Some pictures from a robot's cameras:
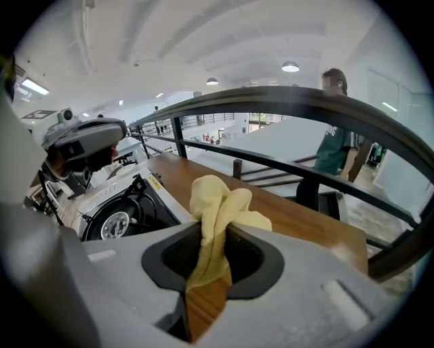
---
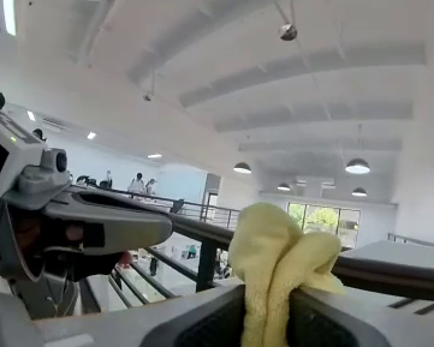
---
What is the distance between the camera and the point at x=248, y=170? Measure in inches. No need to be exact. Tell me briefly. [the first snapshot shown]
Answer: Somewhere near 85 inches.
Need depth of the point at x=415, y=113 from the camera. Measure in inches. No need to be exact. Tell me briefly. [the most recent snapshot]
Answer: 84 inches or so.
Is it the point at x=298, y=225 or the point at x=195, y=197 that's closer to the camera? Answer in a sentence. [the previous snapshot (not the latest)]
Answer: The point at x=195, y=197 is closer.
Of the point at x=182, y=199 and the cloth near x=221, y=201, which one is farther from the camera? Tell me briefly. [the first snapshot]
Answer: The point at x=182, y=199, I'd say.
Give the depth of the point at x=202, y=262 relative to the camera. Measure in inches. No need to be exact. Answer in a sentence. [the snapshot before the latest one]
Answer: The point at x=202, y=262 sits about 3 inches away.
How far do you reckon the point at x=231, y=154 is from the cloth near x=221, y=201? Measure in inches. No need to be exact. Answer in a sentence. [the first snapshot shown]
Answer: It comes to 14 inches.
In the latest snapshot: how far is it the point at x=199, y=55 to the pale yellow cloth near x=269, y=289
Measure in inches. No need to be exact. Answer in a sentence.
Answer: It comes to 153 inches.
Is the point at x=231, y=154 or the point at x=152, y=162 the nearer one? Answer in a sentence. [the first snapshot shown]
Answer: The point at x=231, y=154 is nearer the lens.
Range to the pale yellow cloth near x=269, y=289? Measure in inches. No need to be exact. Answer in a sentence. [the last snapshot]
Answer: I'd say 3 inches.
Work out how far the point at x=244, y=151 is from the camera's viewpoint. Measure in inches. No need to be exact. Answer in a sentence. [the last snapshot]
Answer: It's 251 inches away.
